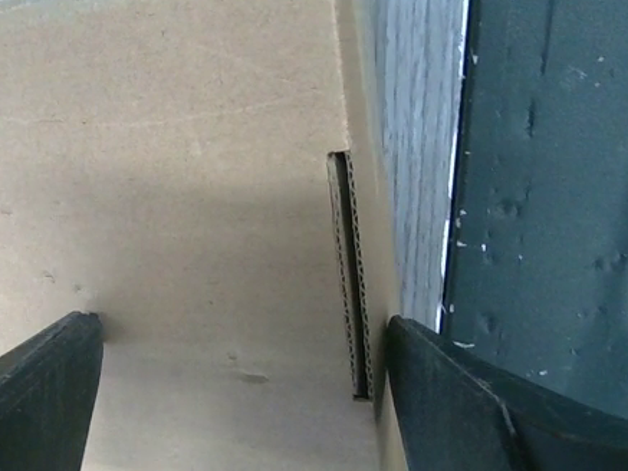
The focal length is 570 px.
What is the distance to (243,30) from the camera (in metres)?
0.11

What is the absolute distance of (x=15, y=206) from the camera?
13.4 centimetres

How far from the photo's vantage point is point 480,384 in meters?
0.10

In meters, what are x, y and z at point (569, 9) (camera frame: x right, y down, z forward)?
(0.067, -0.059, 0.157)

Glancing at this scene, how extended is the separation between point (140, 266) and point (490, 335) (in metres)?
0.12

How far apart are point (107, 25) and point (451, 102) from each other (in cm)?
9.9

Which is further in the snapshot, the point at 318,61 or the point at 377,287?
the point at 377,287

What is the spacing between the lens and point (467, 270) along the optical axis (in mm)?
185

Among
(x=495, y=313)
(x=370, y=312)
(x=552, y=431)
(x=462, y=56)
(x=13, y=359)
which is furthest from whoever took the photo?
(x=495, y=313)

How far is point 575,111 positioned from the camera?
0.16 metres

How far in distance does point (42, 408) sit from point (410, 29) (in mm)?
137

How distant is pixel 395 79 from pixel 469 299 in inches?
2.89

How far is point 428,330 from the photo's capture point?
13.1cm

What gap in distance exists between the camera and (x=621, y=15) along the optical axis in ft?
0.51

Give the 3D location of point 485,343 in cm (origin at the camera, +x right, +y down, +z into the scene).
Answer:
(5.6, 3.6, 19.1)

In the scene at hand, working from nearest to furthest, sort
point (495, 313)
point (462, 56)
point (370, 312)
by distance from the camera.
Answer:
point (370, 312) < point (462, 56) < point (495, 313)

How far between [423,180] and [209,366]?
0.09 m

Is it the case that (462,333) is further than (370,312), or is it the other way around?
(462,333)

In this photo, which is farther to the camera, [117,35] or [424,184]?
[424,184]

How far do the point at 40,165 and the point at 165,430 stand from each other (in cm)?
7.6

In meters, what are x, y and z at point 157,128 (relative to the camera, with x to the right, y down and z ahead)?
(-0.034, -0.023, 0.121)

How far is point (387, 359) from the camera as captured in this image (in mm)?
147

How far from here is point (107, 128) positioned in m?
0.12
